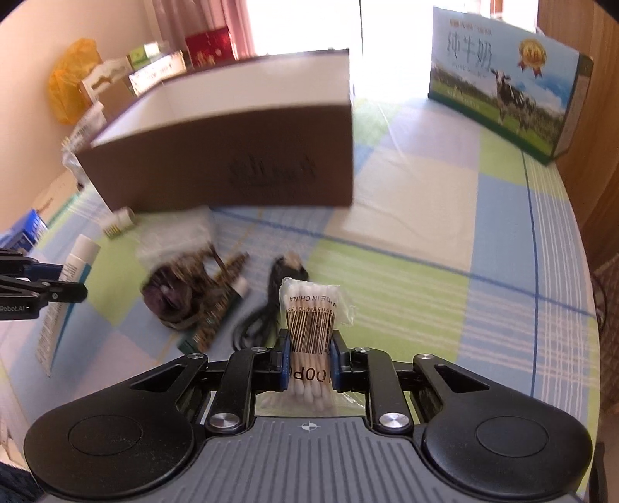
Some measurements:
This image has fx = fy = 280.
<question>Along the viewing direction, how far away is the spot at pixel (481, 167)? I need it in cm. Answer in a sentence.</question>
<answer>The camera is separated from the spot at pixel (481, 167) by 32.4 cm.</answer>
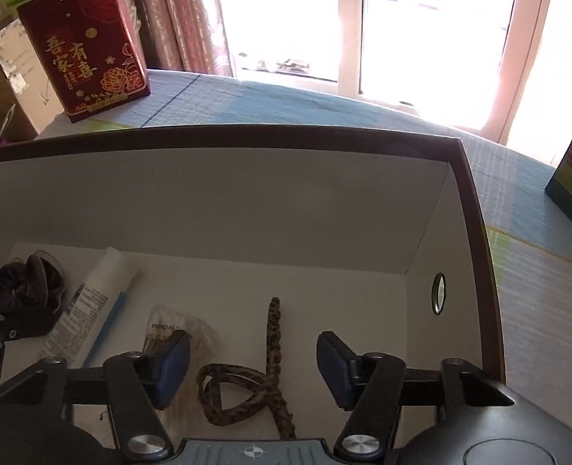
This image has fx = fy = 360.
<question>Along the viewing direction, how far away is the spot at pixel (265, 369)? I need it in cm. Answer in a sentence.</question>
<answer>The camera is separated from the spot at pixel (265, 369) by 20.5 cm.</answer>
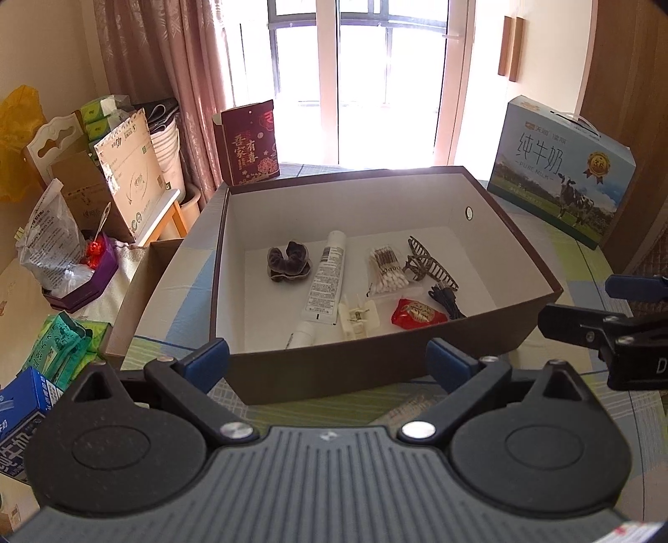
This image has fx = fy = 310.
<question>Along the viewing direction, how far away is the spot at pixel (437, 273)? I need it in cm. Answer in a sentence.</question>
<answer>The camera is separated from the spot at pixel (437, 273) by 42.5 cm.</answer>
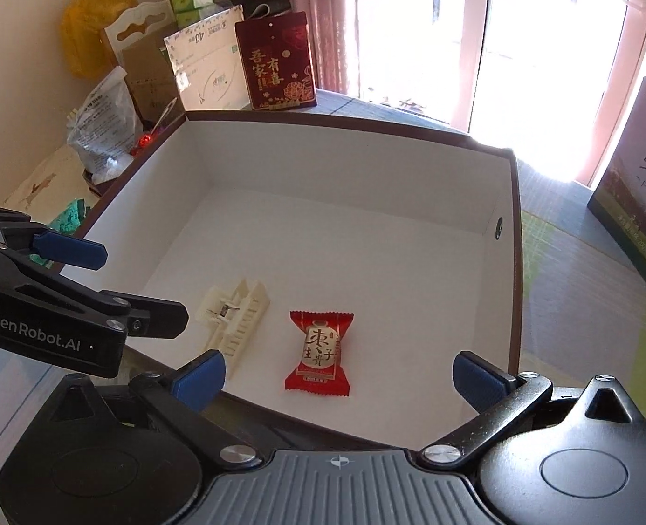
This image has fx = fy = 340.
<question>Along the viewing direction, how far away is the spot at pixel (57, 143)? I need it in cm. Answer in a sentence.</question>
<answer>The camera is separated from the spot at pixel (57, 143) by 121.4 cm.</answer>
